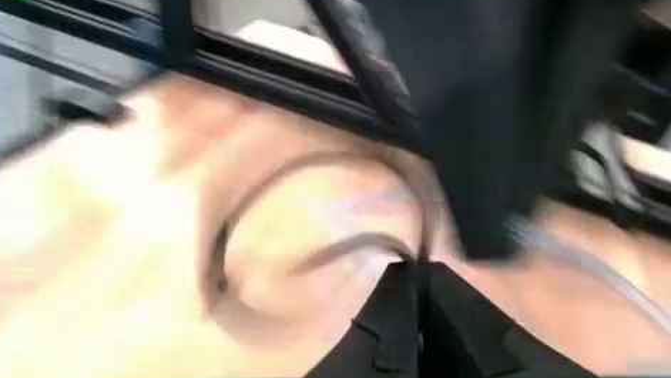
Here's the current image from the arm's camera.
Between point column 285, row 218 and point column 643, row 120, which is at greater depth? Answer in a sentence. Between point column 285, row 218 and point column 643, row 120, the greater distance from the camera belongs to point column 643, row 120.
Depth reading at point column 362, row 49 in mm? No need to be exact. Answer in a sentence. The camera sees point column 362, row 49 at a depth of 396 mm.
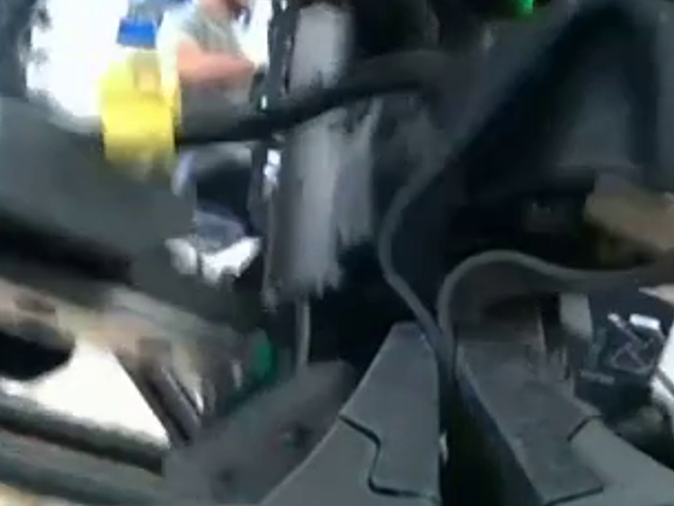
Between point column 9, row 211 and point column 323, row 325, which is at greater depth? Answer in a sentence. Between point column 9, row 211 and point column 323, row 325, the greater distance from the camera belongs to point column 323, row 325.
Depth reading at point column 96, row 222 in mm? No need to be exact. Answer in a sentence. The camera sees point column 96, row 222 at a depth of 112 mm.
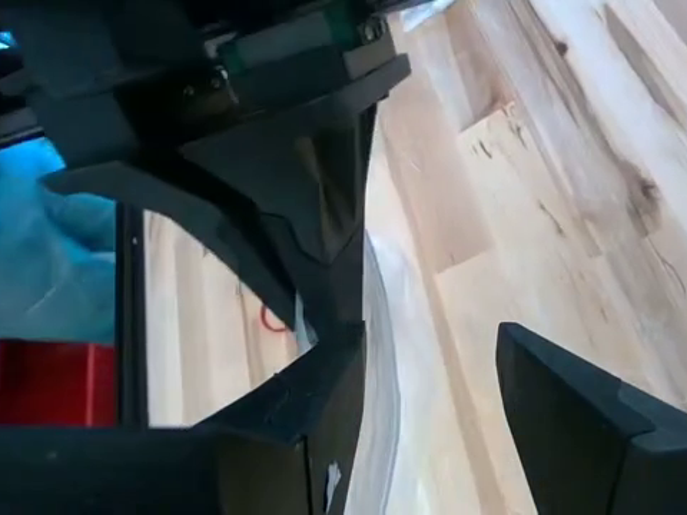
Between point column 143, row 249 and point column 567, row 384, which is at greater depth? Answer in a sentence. Between point column 143, row 249 and point column 567, row 384, the greater distance from the camera belongs to point column 143, row 249.
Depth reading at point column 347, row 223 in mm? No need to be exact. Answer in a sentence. The camera sees point column 347, row 223 at a depth of 117 mm.
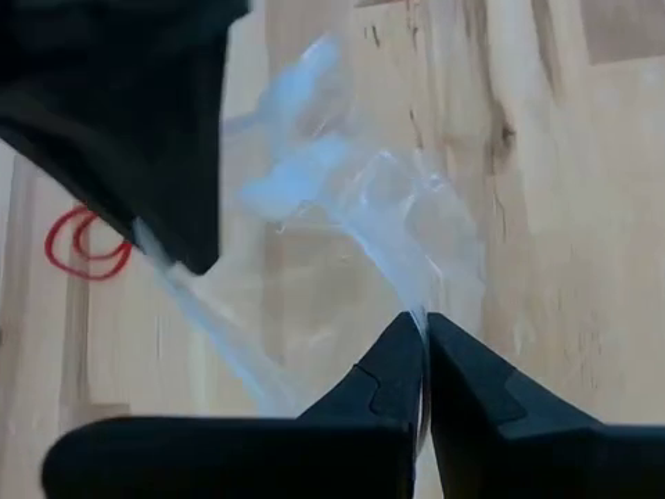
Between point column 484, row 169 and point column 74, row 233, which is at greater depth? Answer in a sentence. Between point column 484, row 169 and point column 74, row 233, the greater distance from the camera belongs to point column 74, row 233.
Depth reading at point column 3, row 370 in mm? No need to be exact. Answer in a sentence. The camera sees point column 3, row 370 at a depth of 276 mm.
